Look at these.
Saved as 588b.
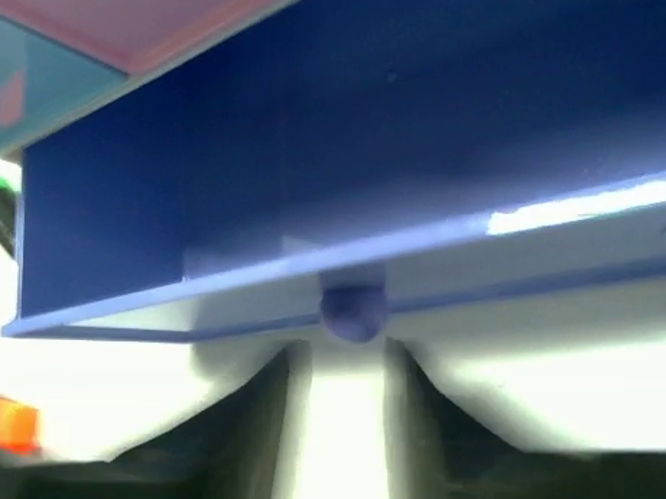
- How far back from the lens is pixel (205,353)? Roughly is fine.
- 24 centimeters
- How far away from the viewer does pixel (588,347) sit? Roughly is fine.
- 15 centimeters
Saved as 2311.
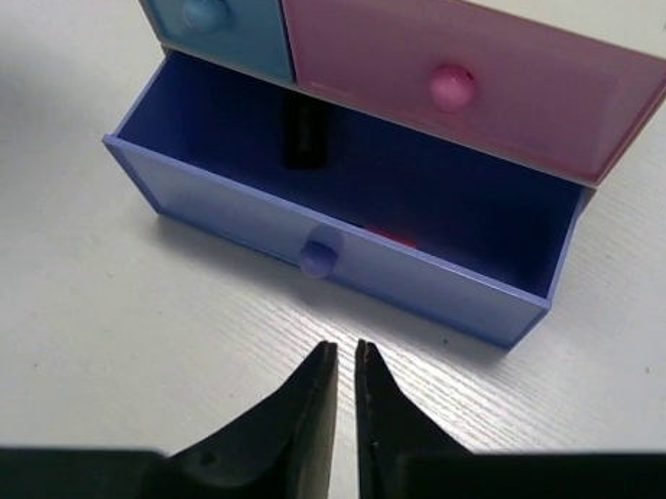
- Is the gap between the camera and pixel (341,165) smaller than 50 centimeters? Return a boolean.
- true
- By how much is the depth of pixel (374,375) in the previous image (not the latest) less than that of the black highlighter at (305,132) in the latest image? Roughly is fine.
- 16 centimeters
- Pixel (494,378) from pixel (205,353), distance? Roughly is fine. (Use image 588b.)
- 13 centimeters
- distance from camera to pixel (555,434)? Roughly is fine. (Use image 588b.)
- 15 centimeters
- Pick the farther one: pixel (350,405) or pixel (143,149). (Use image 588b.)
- pixel (143,149)
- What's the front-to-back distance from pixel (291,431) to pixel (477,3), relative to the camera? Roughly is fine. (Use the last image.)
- 11 centimeters
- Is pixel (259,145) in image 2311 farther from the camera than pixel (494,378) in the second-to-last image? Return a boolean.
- true
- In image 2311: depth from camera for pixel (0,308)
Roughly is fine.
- 33 centimeters
